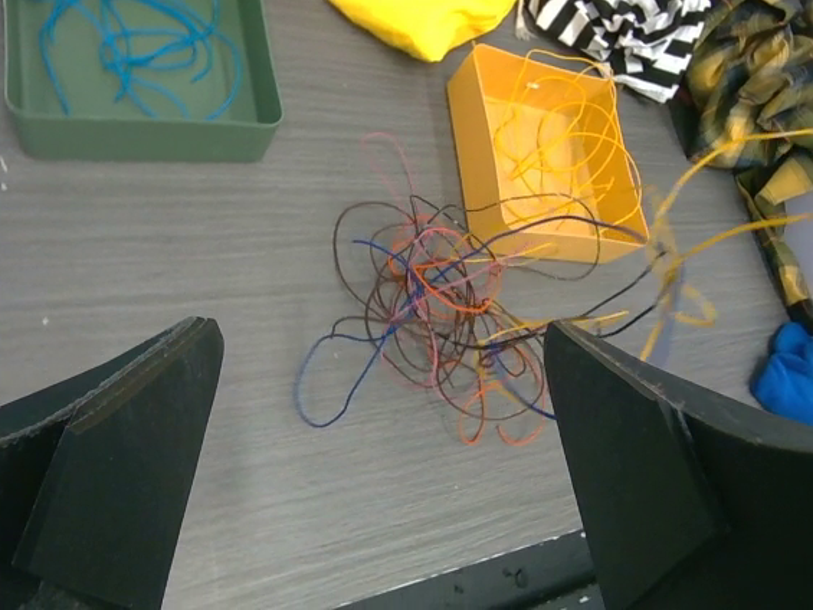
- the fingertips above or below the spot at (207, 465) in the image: above
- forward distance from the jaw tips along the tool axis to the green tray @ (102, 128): 0.239 metres
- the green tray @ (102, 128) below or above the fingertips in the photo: above
